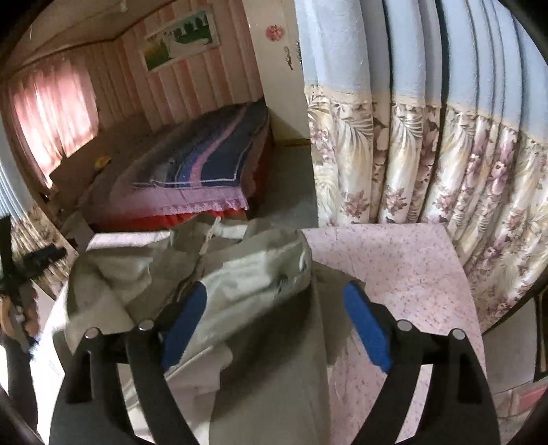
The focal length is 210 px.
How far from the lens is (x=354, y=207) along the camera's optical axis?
0.354 metres

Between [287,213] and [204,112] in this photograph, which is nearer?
[287,213]

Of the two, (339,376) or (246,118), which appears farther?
(246,118)

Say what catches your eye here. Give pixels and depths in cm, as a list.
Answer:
- flowered curtain (427, 154): 27.6 cm
- sheet (393, 267): 29.5 cm

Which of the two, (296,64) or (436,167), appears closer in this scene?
(436,167)

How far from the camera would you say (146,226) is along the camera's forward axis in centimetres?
161.0

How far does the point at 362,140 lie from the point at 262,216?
1.340 m

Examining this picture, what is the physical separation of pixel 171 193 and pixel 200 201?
22.7 cm

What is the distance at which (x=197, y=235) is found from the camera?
0.400 meters

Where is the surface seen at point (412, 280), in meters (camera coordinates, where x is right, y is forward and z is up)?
(0.215, 0.269, -0.088)

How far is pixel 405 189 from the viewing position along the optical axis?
1.017 ft

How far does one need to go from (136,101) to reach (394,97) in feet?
12.868

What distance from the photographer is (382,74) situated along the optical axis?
20.5 centimetres

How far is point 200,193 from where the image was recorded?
1289 mm

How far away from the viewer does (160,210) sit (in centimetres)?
144.8

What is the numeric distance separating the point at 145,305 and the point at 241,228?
0.231 metres

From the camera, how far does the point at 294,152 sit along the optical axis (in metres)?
2.298

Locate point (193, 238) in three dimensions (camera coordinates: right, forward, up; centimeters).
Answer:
(-16.1, 39.2, -2.6)
